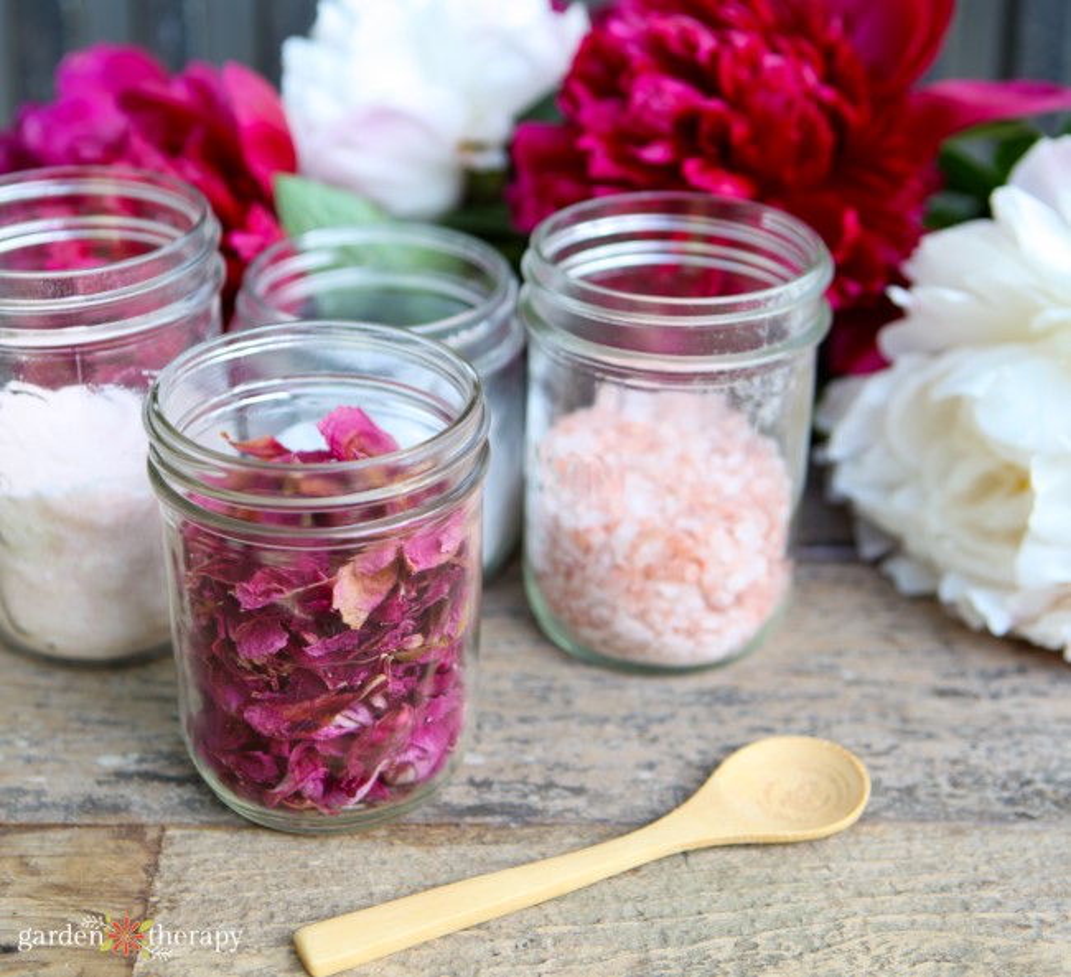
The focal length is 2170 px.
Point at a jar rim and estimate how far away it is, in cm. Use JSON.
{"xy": [318, 336], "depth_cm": 45.9}
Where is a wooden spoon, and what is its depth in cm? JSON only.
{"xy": [704, 821], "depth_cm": 45.8}
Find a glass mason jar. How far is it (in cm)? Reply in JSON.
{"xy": [323, 564], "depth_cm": 42.4}
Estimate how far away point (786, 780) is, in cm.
47.3
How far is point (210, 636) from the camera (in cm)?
43.7
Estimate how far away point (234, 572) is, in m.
0.43
